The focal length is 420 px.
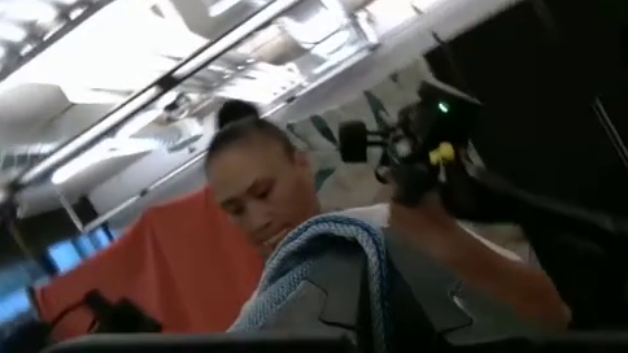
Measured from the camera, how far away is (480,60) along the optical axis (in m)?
1.470

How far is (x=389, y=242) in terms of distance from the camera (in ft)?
0.308

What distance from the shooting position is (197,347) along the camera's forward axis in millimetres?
35

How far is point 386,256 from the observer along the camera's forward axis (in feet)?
0.285

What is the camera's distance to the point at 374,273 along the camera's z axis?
0.085 m

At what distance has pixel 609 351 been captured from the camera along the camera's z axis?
0.034m

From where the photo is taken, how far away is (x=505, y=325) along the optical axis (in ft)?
0.184
